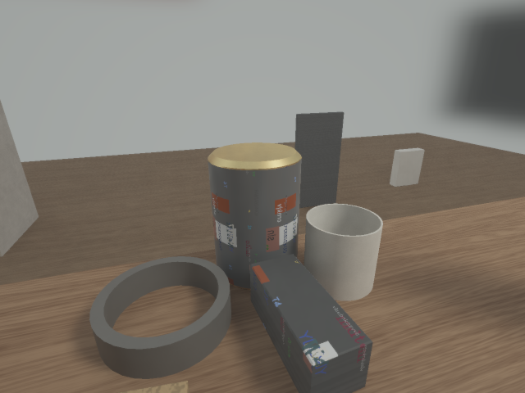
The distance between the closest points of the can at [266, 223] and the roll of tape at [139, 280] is 0.3 inches.
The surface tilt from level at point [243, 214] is 90°.
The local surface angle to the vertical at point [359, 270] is 0°.
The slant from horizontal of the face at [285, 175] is 90°.
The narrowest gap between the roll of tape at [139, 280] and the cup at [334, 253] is 2.6 inches.
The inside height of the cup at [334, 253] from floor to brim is 1.9 inches.
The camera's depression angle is 22°.
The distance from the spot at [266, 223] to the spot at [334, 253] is 2.2 inches.
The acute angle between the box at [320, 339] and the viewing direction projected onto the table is 22°.
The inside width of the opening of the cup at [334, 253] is 2.2 inches.
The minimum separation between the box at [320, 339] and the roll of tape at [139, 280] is 0.6 inches.
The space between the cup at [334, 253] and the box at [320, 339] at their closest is 0.6 inches.
